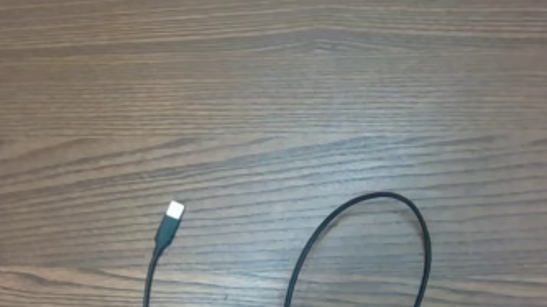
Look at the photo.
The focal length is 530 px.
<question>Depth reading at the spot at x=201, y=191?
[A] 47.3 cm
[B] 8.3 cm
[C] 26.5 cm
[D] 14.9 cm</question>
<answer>A</answer>
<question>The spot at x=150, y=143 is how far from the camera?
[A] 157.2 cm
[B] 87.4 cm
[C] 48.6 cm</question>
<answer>C</answer>
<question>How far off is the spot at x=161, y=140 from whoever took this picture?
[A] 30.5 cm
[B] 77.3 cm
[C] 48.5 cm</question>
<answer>C</answer>
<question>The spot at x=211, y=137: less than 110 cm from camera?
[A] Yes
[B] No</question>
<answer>A</answer>
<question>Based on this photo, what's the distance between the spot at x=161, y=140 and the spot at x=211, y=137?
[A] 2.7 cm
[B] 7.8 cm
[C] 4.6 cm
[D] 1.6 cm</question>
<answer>C</answer>
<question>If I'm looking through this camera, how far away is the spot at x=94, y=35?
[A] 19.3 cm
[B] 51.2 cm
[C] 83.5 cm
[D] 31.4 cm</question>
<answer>B</answer>
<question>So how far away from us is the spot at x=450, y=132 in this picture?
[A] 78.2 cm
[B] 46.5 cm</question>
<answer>B</answer>
